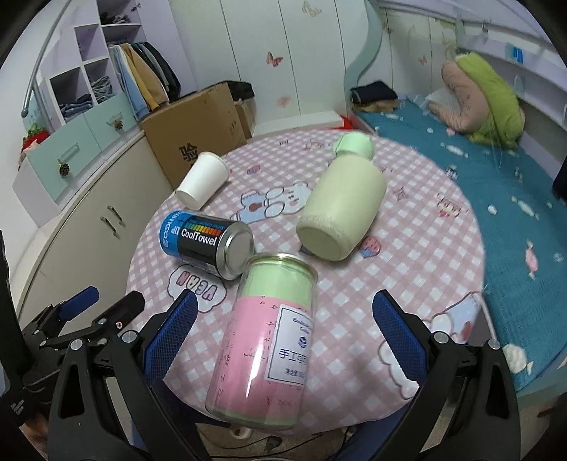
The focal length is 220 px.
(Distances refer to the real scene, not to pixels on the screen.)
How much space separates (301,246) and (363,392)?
174 mm

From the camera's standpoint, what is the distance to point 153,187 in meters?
1.008

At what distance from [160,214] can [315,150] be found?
1.108ft

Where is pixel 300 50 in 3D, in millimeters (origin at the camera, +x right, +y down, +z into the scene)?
(122, -1285, 1172)

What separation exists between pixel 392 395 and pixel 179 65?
1870 mm

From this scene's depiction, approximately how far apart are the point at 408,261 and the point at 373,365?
117 millimetres

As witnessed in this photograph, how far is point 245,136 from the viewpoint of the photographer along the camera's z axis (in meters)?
1.347

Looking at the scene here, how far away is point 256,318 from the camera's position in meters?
0.139

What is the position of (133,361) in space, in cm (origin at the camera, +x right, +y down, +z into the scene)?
(-5.0, 4.4, 5.1)

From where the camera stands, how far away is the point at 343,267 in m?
0.228

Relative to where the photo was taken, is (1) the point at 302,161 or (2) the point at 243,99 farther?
(2) the point at 243,99

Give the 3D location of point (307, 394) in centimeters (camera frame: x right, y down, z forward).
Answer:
(2.0, 13.8, 14.5)

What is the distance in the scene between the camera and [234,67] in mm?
1248

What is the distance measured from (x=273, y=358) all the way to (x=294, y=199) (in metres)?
0.241

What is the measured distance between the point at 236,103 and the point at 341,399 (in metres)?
1.449

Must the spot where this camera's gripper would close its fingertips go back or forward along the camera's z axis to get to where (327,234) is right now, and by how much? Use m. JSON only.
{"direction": "forward", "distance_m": 0.064}

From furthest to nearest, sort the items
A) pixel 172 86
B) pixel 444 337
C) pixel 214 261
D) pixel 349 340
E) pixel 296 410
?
pixel 172 86, pixel 214 261, pixel 349 340, pixel 296 410, pixel 444 337

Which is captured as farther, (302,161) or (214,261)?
(302,161)

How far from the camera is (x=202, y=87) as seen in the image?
1325 millimetres

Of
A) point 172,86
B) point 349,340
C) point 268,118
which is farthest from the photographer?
point 268,118

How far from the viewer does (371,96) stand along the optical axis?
46.75 inches

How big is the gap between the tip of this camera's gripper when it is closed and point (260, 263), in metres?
0.051

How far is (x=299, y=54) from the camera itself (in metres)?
1.191

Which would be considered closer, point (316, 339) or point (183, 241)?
point (316, 339)

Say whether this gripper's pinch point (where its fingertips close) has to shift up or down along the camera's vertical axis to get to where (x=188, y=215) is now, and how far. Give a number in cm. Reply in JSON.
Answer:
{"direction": "up", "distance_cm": 5.5}

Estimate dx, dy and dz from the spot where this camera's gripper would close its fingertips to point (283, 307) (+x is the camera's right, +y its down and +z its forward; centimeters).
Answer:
(-0.1, 1.7, 1.6)

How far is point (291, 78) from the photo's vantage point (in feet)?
4.389
